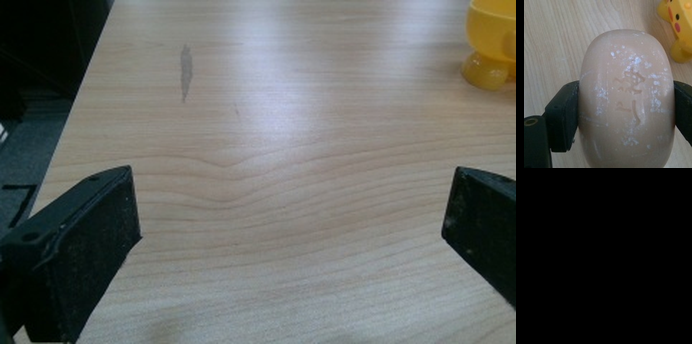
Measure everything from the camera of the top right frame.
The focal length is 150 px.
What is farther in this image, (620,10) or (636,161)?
(620,10)

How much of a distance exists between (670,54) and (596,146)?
0.152 m

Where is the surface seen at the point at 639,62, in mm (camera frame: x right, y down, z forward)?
(16, -11, 78)

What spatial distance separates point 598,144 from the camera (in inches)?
2.87

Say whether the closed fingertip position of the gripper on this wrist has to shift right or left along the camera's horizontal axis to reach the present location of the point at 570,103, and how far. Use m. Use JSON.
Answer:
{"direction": "left", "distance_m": 0.031}

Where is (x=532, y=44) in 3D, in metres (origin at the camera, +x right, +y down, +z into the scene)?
(-0.086, -0.045, 0.177)

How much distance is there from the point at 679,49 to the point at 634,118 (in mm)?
131

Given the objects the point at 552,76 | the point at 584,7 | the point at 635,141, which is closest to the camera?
the point at 635,141

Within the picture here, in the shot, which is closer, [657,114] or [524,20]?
[657,114]

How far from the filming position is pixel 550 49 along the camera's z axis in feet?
0.581

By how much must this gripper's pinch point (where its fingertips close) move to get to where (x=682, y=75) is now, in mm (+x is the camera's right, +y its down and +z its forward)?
(78, -17, 71)

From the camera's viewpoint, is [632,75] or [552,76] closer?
[632,75]

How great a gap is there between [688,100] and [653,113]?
19mm

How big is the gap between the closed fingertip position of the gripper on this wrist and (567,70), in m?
0.087

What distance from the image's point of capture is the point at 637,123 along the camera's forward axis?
7.1cm

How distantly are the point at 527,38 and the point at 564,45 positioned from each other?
0.145 feet

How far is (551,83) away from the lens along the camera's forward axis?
16.9cm

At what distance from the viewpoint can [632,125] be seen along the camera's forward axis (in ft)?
0.233

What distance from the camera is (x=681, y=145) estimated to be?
0.538ft

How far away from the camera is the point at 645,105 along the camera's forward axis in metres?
0.073

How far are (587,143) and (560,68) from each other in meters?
0.115

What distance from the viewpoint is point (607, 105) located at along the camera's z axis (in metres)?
0.073

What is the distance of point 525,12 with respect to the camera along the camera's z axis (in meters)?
0.185

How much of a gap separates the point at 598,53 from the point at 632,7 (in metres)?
0.147

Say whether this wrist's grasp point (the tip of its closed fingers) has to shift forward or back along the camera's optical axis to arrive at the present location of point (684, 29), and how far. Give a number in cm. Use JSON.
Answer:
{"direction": "forward", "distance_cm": 2.7}

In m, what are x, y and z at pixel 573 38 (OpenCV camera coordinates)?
(-0.040, -0.054, 0.182)

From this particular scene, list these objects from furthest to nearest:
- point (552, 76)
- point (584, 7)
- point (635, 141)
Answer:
point (584, 7) → point (552, 76) → point (635, 141)
